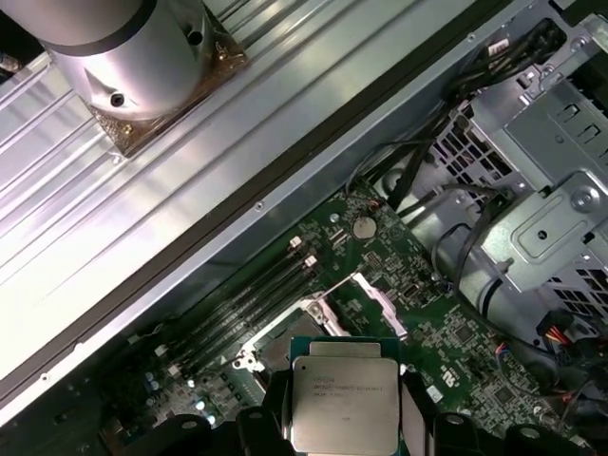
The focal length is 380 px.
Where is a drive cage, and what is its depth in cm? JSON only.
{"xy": [542, 219], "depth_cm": 24.3}
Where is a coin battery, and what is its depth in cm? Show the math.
Position in the image: (364, 228)
Edge pixels: (352, 228), (376, 228)
Apparent span = 376 - 352 = 24 px
True span ~ 2.0 cm
Depth = focal length * true span / apparent span = 380 * 2.0 / 24 = 31.7 cm
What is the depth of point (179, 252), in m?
0.19
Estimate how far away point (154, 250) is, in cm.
36.8
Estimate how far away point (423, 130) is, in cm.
32.4
